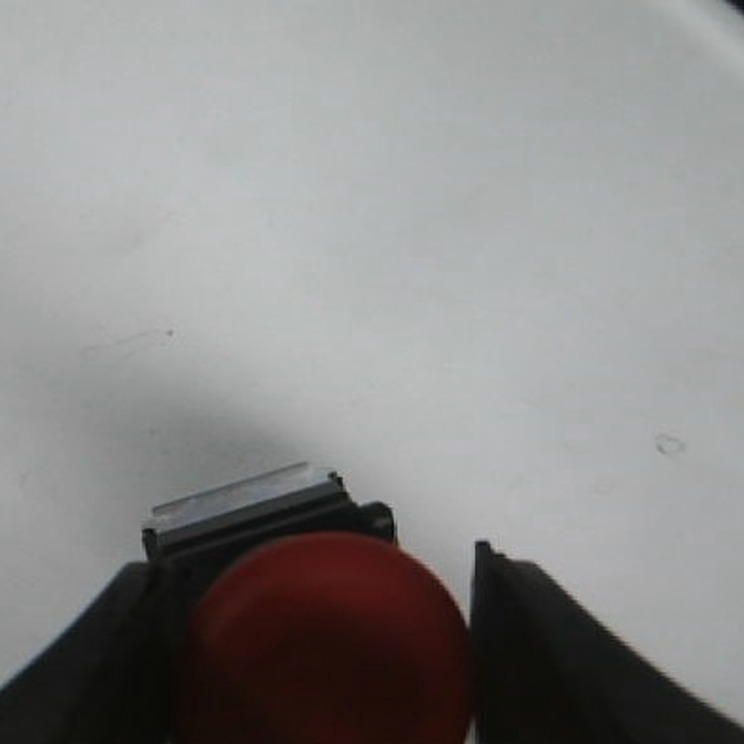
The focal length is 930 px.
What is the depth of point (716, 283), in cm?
28.0
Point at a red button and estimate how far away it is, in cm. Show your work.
Position in the image: (324, 699)
Endpoints: (178, 689), (470, 689)
Size in the image = 470 - 178 = 292 px
Actual size ~ 3.5 cm
Depth = focal length * actual size / size in the image = 930 * 3.5 / 292 = 11.1 cm
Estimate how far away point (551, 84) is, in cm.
26.9
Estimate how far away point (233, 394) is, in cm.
25.6
